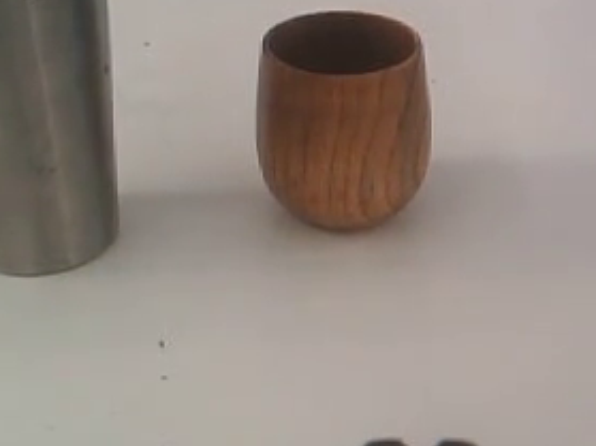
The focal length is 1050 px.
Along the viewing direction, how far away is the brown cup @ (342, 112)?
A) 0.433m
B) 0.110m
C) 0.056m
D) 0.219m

A) 0.433m

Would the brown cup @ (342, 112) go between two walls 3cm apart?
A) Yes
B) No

B) No

